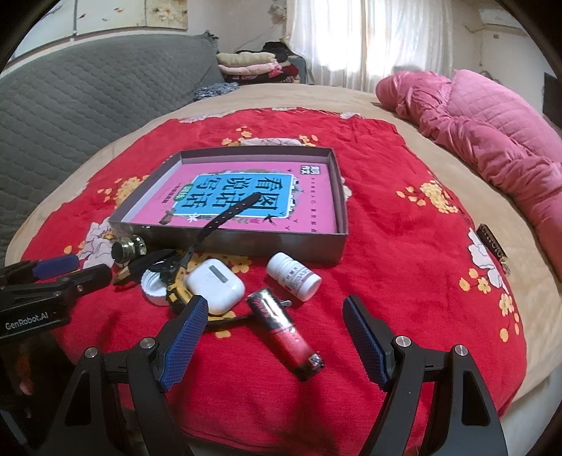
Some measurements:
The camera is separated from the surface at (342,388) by 13 centimeters.
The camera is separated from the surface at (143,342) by 7 centimeters.
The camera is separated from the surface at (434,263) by 20 centimeters.
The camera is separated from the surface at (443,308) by 16 centimeters.
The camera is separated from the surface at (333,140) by 47 centimeters.
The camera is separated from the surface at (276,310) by 16 centimeters.
